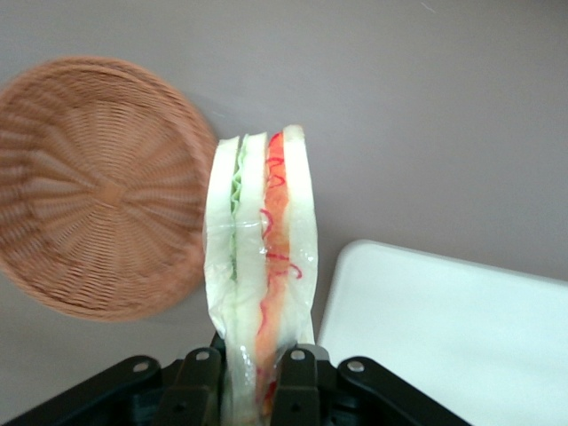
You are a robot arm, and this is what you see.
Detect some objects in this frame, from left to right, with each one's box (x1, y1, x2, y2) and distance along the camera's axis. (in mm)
1. brown wicker basket: [0, 57, 216, 321], 411 mm
2. white tray: [318, 241, 568, 426], 453 mm

